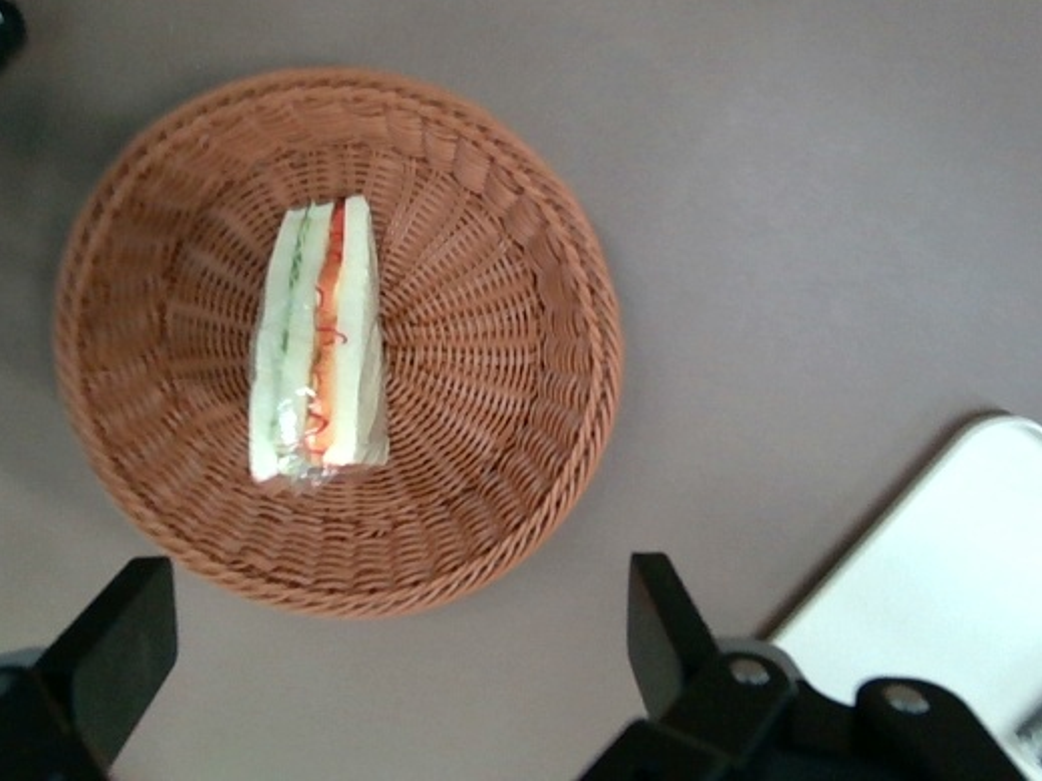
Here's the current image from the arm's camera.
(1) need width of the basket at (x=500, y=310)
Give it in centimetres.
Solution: 29.1
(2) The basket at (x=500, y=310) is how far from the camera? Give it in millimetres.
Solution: 435
